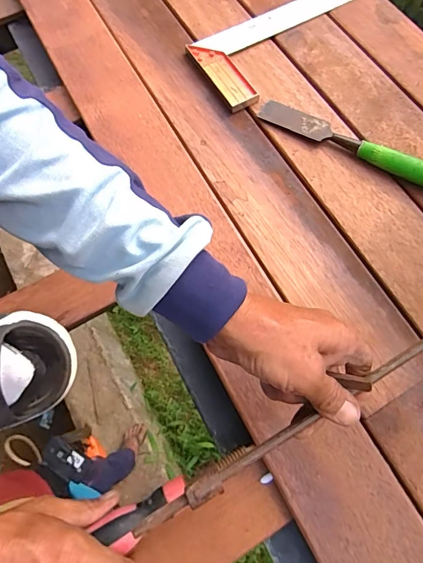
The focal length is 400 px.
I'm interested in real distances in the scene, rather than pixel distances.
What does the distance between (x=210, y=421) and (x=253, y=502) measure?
2.97 inches

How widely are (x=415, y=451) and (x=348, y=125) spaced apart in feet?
1.145

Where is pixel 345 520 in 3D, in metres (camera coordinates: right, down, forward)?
(0.110, 0.190, 0.344)

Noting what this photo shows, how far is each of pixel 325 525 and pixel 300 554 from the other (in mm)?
47

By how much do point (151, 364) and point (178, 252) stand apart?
2.726 metres

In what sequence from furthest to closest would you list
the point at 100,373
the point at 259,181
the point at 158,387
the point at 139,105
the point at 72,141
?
the point at 158,387 > the point at 100,373 > the point at 139,105 > the point at 259,181 > the point at 72,141

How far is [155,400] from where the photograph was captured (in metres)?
2.685

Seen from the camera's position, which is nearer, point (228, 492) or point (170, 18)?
point (228, 492)

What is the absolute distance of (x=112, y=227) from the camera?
0.748ft

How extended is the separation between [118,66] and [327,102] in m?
0.277

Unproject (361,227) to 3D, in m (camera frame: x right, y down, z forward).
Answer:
(0.162, -0.059, 0.413)

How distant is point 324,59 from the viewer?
48.2cm

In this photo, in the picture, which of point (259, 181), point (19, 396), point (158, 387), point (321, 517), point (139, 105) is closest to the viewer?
point (321, 517)

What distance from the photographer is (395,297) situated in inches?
15.39

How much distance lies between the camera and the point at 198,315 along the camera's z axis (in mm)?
252

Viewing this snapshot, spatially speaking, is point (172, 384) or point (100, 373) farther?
point (172, 384)

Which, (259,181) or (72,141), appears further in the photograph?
(259,181)

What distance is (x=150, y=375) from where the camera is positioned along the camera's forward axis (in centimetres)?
285.8

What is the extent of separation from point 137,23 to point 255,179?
1.008 ft

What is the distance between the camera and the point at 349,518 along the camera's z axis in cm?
34.4

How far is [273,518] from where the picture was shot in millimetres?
369

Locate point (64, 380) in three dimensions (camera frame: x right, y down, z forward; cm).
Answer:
(-14.0, 9.1, 41.5)

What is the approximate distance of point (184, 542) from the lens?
0.371 meters
